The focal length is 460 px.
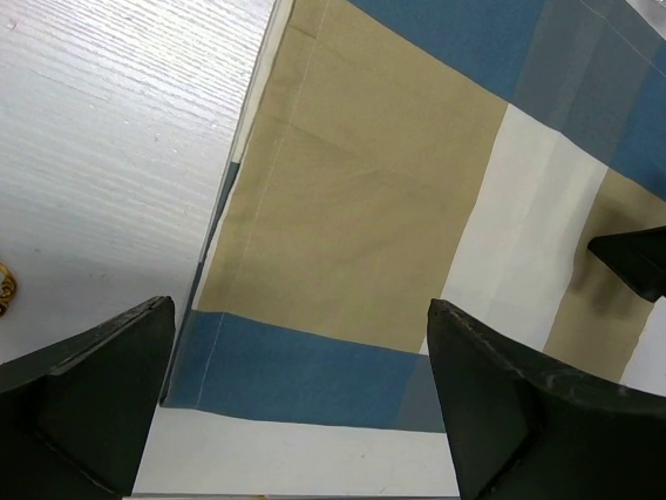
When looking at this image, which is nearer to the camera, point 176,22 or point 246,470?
point 176,22

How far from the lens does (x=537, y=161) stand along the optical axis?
36.5 centimetres

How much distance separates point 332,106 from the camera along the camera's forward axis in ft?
0.91

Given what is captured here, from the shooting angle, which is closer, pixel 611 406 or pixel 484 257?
pixel 611 406

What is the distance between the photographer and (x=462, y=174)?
33.4 cm

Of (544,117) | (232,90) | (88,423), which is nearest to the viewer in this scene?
(88,423)

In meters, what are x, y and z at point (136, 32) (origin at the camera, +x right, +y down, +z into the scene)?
(-0.096, -0.106, 0.220)

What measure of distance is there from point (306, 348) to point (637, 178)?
34.8cm

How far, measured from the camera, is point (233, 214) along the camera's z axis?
0.26m

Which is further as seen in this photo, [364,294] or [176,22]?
[364,294]

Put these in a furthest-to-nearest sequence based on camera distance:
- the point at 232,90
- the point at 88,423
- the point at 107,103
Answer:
the point at 232,90
the point at 107,103
the point at 88,423

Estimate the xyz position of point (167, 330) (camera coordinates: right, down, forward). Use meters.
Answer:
(-0.053, 0.025, 0.143)

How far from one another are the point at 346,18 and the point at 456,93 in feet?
0.31

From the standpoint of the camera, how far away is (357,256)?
0.31 meters

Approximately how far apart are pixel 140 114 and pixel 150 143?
0.01 meters

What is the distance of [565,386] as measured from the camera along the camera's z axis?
78 mm

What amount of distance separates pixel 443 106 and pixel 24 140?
0.810 ft

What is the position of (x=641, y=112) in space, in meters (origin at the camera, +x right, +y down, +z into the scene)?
(0.270, -0.120, 0.411)

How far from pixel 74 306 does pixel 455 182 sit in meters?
0.26

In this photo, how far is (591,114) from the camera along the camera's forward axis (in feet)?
1.25

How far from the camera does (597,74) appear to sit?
0.37 m

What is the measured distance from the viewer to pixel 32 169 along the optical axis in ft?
0.70

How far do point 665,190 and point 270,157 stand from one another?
0.41 m
